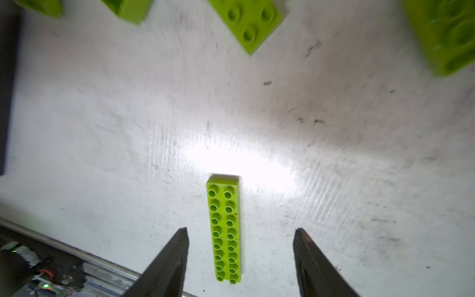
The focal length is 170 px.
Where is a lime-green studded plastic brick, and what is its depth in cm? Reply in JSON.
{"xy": [223, 188], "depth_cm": 15.7}
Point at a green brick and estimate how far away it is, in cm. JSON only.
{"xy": [429, 15], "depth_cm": 9.5}
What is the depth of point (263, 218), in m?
0.172
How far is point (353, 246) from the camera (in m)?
0.166
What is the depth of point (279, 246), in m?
0.180
